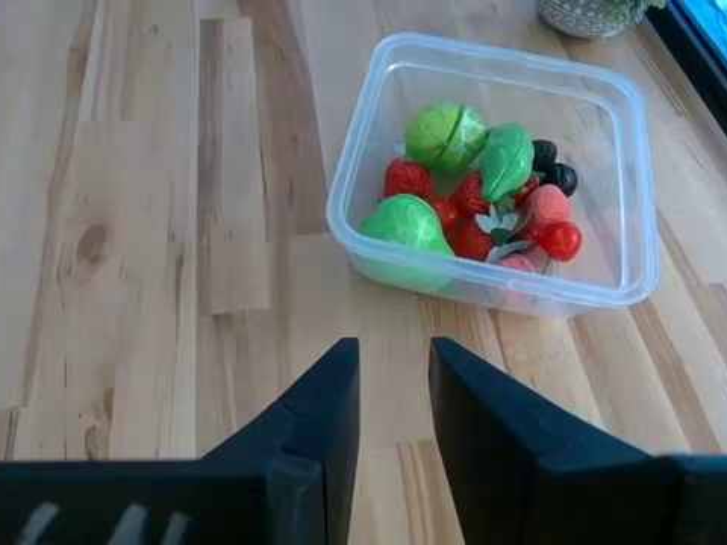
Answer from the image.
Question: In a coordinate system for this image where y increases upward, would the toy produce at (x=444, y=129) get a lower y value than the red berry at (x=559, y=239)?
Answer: no

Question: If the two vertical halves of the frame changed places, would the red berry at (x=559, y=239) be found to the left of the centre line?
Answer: yes

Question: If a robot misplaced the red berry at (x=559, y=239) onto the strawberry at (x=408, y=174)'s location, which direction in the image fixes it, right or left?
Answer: right

